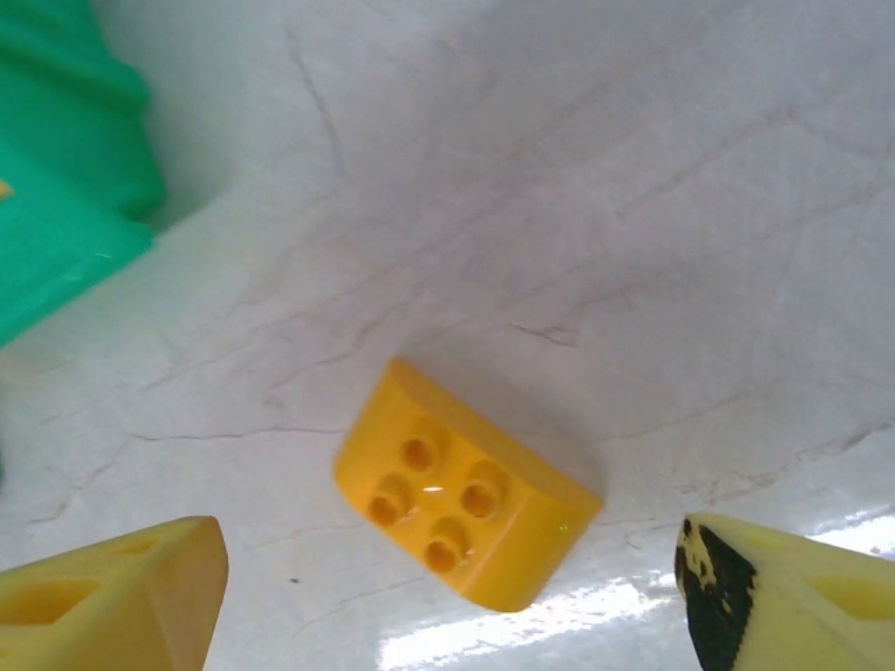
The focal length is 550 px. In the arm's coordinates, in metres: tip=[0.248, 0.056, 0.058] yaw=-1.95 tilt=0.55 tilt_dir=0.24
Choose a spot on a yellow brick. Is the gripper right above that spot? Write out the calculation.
Yellow brick: pixel (469, 489)
Where the gripper would land: (488, 501)
Error right in the picture ≈ -0.005 m
Error up in the picture ≈ 0.002 m
Picture right, in the arm's axes = (cos(yaw), sin(yaw)) = (cos(-1.95), sin(-1.95)) = (-0.370, -0.929)
Picture up, in the arm's axes = (-sin(yaw), cos(yaw)) = (0.929, -0.370)
Move = error right × picture right + error up × picture up = -0.005 × (-0.370, -0.929) + 0.002 × (0.929, -0.370) = (0.004, 0.004) m
Goal = tip + move = (0.248, 0.056) + (0.004, 0.004) = (0.252, 0.060) m
Distance to move = √(0.004² + 0.004²) = 0.006 m
Lined up (within 0.02 m)? 0.006 < 0.02, so yes
